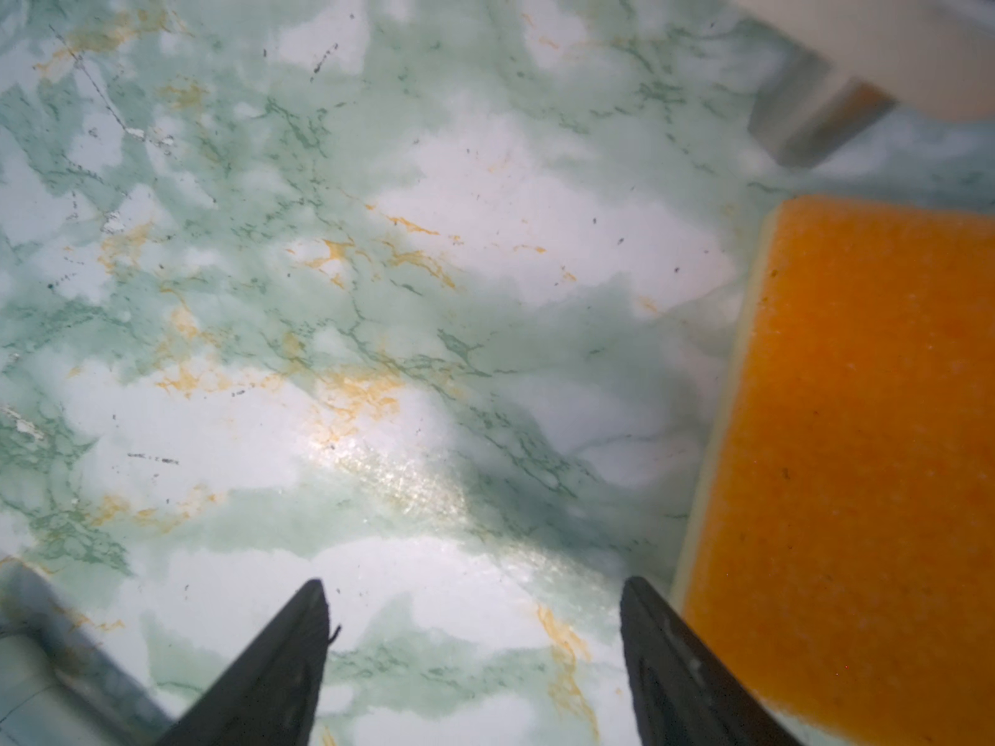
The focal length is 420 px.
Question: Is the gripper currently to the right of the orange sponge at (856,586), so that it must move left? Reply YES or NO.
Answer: NO

